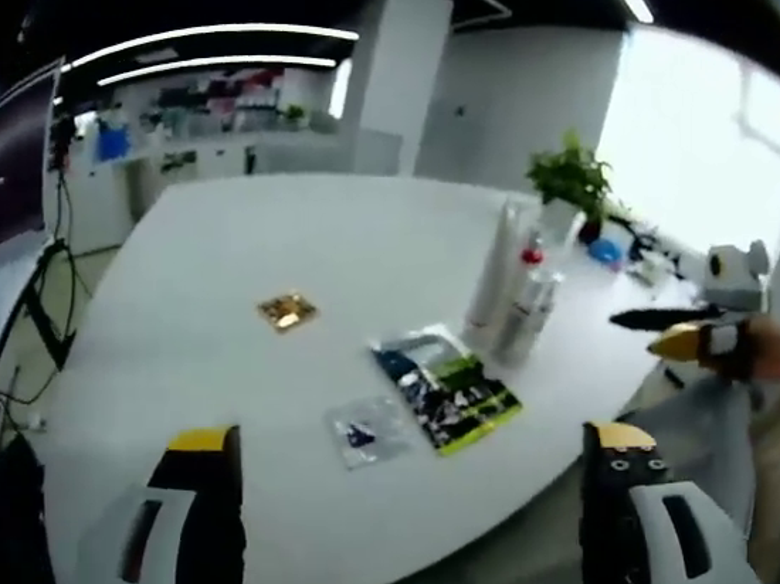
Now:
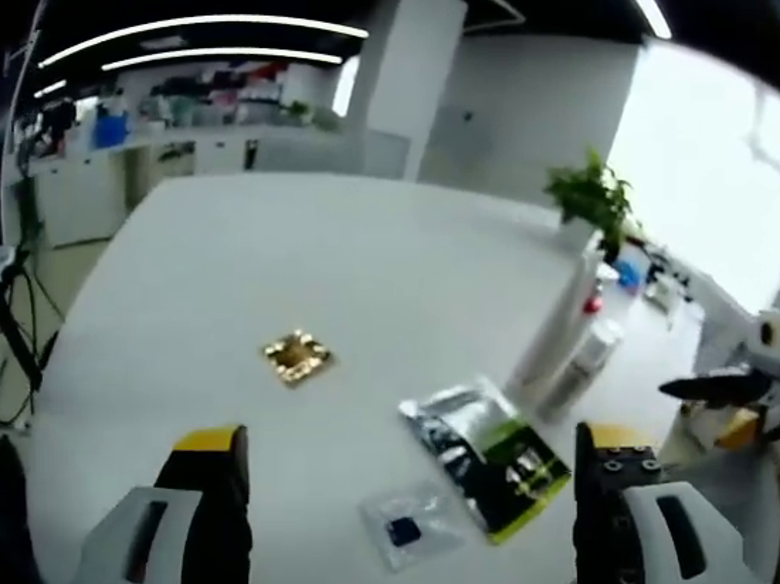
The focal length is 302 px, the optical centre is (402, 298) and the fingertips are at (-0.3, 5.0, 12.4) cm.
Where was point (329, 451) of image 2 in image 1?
[307, 375]
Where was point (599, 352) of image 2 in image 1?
[536, 292]
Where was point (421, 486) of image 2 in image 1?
[380, 402]
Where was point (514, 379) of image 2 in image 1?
[467, 324]
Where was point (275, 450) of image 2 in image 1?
[263, 379]
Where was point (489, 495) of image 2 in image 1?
[440, 414]
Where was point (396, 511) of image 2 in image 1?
[355, 418]
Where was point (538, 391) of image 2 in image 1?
[489, 334]
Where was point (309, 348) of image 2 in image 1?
[298, 304]
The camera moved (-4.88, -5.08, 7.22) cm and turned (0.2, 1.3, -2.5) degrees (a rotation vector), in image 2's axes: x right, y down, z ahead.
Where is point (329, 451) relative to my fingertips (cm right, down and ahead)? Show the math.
Same point in image 1: (307, 375)
Lens distortion: too large to triangulate
Depth ≈ 22.1 cm
Right of the camera ≈ -6.0 cm
Down from the camera ≈ 12.6 cm
From the fingertips = (right, down, depth) - fingertips = (-6.0, 12.6, 22.1) - (-0.3, 5.0, 12.4) = (-5.7, 7.6, 9.7) cm
Would the fingertips close on that exact spot? no
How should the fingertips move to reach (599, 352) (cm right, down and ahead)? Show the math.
Same point in image 1: (536, 292)
Lens distortion: too large to triangulate
Depth ≈ 23.9 cm
Right of the camera ≈ 18.6 cm
Down from the camera ≈ 5.1 cm
From the fingertips = (right, down, depth) - fingertips = (18.6, 5.1, 23.9) - (-0.3, 5.0, 12.4) = (18.9, 0.1, 11.5) cm
Would the fingertips close on that exact spot? no
